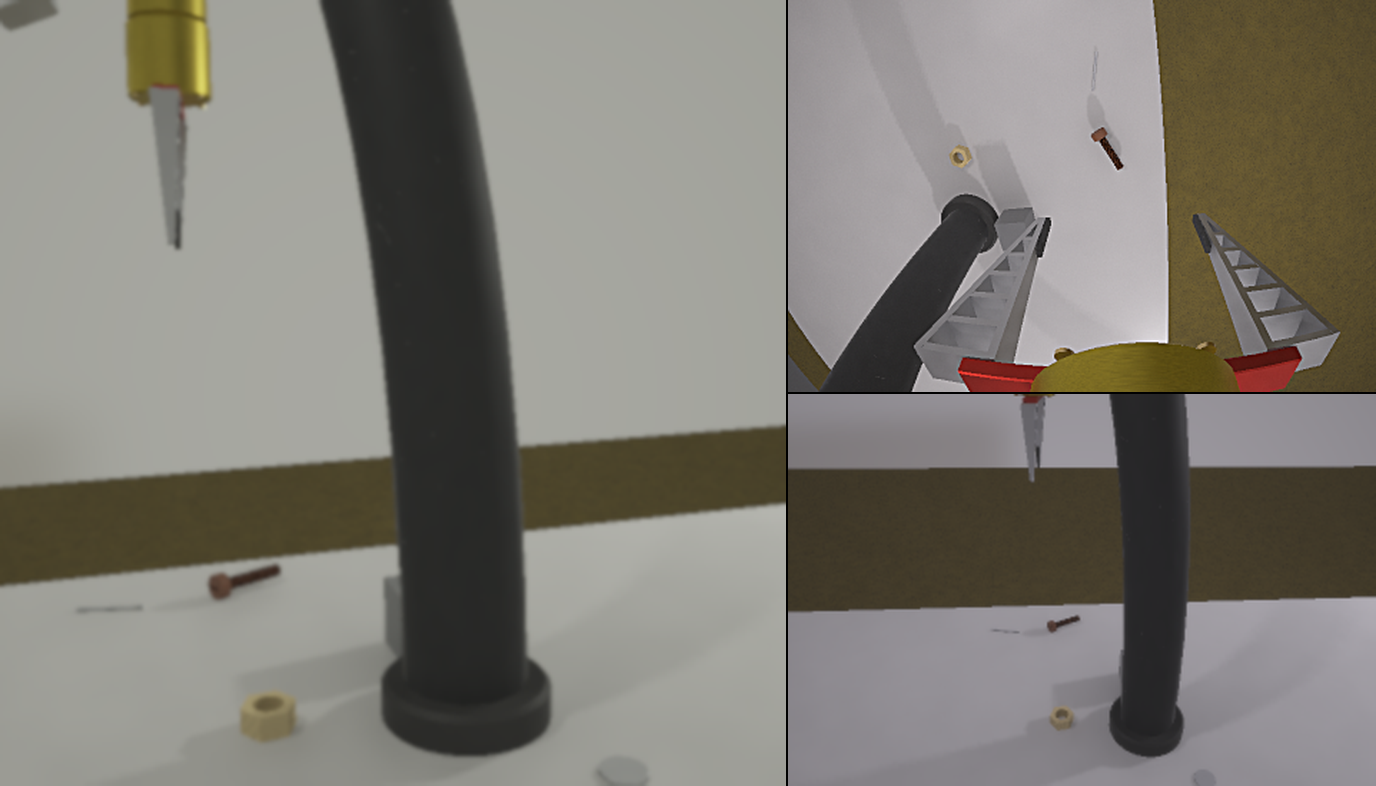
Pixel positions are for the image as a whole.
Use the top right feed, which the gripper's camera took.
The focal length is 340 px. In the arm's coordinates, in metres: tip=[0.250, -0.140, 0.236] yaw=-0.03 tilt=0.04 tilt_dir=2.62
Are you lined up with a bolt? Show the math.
Bolt: pixel (1107, 146)
Spot straight below the gripper: (1122, 117)
Gap right in the picture ~ -0.018 m
Gap up in the picture ~ -0.033 m
Picture right, in the arm's axes = (cos(yaw), sin(yaw)) = (cos(-0.03), sin(-0.03)) = (1.000, -0.030)
Picture up, in the arm's axes = (-sin(yaw), cos(yaw)) = (0.030, 1.000)
Move = gap right * picture right + gap up * picture up = -0.018 * (1.000, -0.030) + (-0.033) * (0.030, 1.000) = (-0.019, -0.032) m
Target = tip + move = (0.250, -0.140) + (-0.019, -0.032) = (0.231, -0.172) m
Length of the move = sqrt((-0.019)**2 + (-0.032)**2) = 0.037 m
Lined up (within 0.02 m)? 0.037 >= 0.02, so no
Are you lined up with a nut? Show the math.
Nut: pixel (963, 152)
Spot straight below the gripper: (1122, 117)
Gap right in the picture ~ -0.206 m
Gap up in the picture ~ -0.038 m
Picture right, in the arm's axes = (cos(yaw), sin(yaw)) = (cos(-0.03), sin(-0.03)) = (1.000, -0.030)
Picture up, in the arm's axes = (-sin(yaw), cos(yaw)) = (0.030, 1.000)
Move = gap right * picture right + gap up * picture up = -0.206 * (1.000, -0.030) + (-0.038) * (0.030, 1.000) = (-0.207, -0.032) m
Target = tip + move = (0.250, -0.140) + (-0.207, -0.032) = (0.043, -0.172) m
Length of the move = sqrt((-0.207)**2 + (-0.032)**2) = 0.209 m
Lined up (within 0.02 m)? 0.209 >= 0.02, so no
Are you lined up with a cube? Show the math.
Cube: pixel (1013, 225)
Spot straight below the gripper: (1122, 117)
Gap right in the picture ~ -0.138 m
Gap up in the picture ~ -0.127 m
Picture right, in the arm's axes = (cos(yaw), sin(yaw)) = (cos(-0.03), sin(-0.03)) = (1.000, -0.030)
Picture up, in the arm's axes = (-sin(yaw), cos(yaw)) = (0.030, 1.000)
Move = gap right * picture right + gap up * picture up = -0.138 * (1.000, -0.030) + (-0.127) * (0.030, 1.000) = (-0.142, -0.123) m
Target = tip + move = (0.250, -0.140) + (-0.142, -0.123) = (0.108, -0.263) m
Length of the move = sqrt((-0.142)**2 + (-0.123)**2) = 0.188 m
Lined up (within 0.02 m)? 0.188 >= 0.02, so no
